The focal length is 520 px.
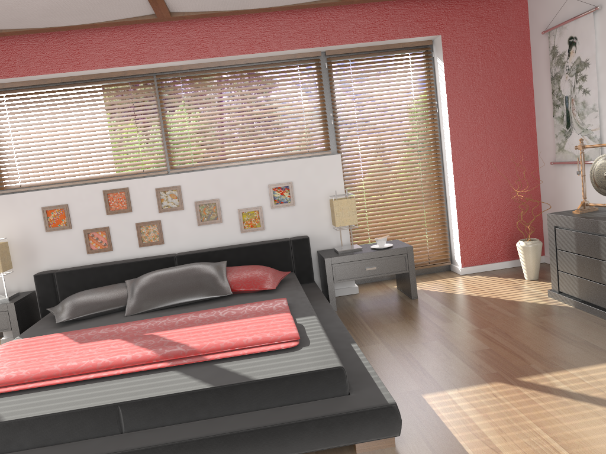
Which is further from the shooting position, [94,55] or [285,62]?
[285,62]

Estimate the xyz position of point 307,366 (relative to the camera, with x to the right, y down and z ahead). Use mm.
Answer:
(19, 590, 2220)

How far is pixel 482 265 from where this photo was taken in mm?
4727

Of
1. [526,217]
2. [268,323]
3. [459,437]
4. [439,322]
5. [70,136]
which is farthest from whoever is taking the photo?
[526,217]

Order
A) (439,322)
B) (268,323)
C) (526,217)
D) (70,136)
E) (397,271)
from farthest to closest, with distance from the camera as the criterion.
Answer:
1. (526,217)
2. (70,136)
3. (397,271)
4. (439,322)
5. (268,323)

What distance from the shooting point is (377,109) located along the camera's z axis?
15.4 ft

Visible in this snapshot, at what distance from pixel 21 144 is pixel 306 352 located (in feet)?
11.1

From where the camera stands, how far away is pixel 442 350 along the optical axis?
302cm

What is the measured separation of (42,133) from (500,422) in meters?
4.01

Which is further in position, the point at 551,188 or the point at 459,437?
the point at 551,188

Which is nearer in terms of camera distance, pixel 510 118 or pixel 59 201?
pixel 59 201

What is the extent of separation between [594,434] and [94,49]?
4149 mm

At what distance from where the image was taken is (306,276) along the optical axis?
4.27m

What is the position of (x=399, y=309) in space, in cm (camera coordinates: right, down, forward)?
(72, 61, 391)

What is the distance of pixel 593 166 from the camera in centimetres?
343

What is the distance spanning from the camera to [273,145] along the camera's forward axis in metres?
4.65

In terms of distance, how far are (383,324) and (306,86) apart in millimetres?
2184

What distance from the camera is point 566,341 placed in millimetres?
2923

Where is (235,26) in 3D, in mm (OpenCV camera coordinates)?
(-547, -1638, 4278)

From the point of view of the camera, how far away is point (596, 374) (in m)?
2.49

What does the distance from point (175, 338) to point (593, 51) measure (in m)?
3.48

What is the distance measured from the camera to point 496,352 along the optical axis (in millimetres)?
2894

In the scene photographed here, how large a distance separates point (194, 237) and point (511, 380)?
2.68m
